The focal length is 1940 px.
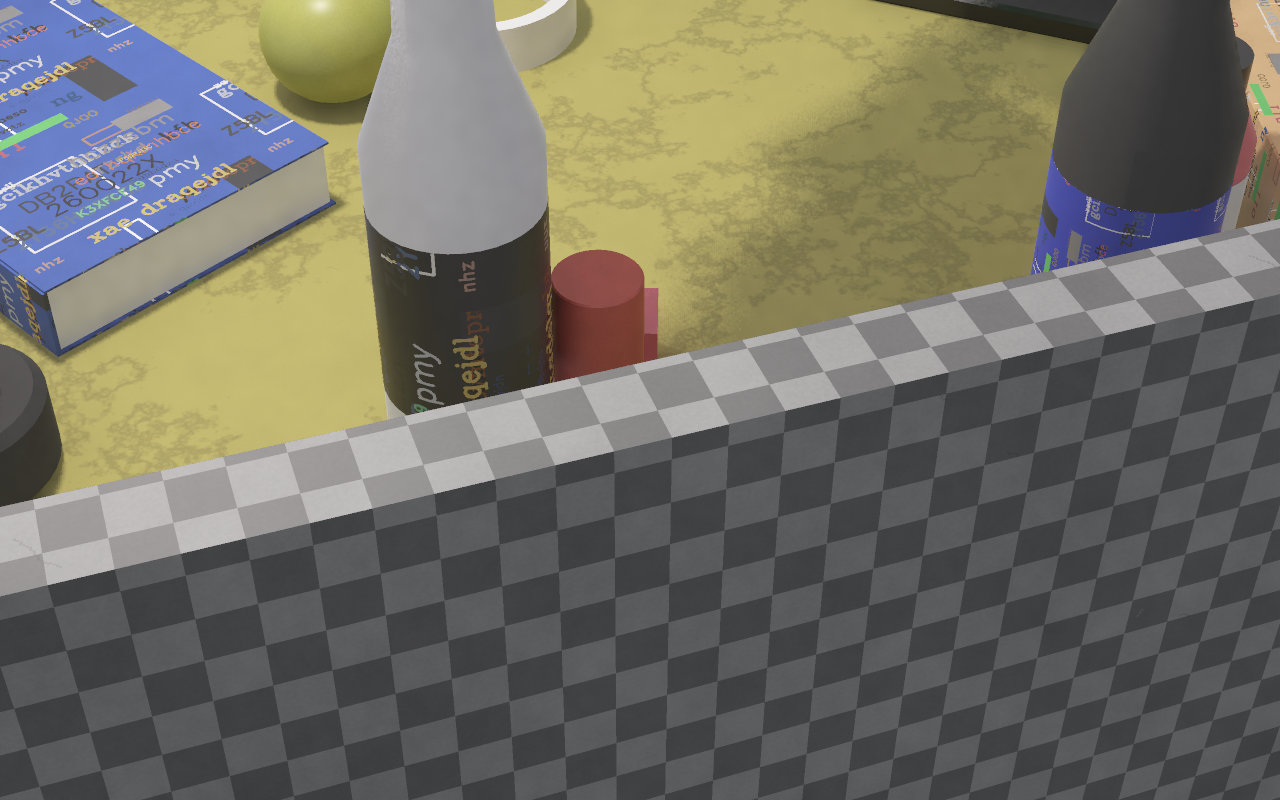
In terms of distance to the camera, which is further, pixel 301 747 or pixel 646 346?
pixel 646 346

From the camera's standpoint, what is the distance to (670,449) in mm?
328

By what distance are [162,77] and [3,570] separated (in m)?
0.574

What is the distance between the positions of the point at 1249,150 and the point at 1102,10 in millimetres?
228

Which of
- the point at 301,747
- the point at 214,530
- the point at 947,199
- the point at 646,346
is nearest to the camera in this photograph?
the point at 214,530

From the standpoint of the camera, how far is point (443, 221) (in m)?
0.603

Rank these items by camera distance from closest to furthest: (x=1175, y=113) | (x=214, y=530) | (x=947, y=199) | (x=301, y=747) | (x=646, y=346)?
1. (x=214, y=530)
2. (x=301, y=747)
3. (x=1175, y=113)
4. (x=646, y=346)
5. (x=947, y=199)

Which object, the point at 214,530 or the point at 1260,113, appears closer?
the point at 214,530

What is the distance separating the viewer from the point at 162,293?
2.555 ft

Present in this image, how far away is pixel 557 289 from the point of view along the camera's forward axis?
0.669m

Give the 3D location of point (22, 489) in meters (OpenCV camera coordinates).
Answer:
(-0.216, 0.031, 0.681)

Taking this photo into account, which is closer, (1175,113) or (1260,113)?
(1175,113)

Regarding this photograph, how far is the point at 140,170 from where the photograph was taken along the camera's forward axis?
79.0 centimetres

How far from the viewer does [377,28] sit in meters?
0.852

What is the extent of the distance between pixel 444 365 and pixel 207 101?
25.0 centimetres

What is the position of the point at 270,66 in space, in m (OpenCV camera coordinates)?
(-0.165, -0.149, 0.866)

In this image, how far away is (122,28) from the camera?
87.3cm

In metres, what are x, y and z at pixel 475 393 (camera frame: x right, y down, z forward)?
(-0.055, -0.002, 0.651)

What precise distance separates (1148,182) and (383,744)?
366 mm

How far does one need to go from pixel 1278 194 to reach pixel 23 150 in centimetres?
50.0

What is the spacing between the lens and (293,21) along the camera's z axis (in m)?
0.844

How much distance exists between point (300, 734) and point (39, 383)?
38.4 cm

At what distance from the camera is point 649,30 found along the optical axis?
0.934 meters
